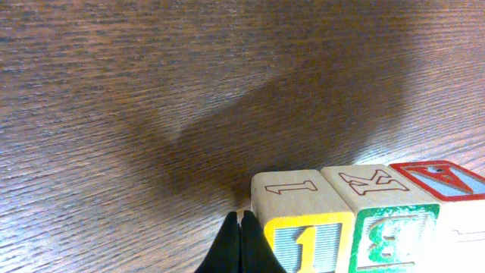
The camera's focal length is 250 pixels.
Please say whether the cube at pixel 396,211 lies to the right of the robot's hand. True or false?

True

The yellow-faced block at pixel 301,211 right of the gripper? True or false?

True

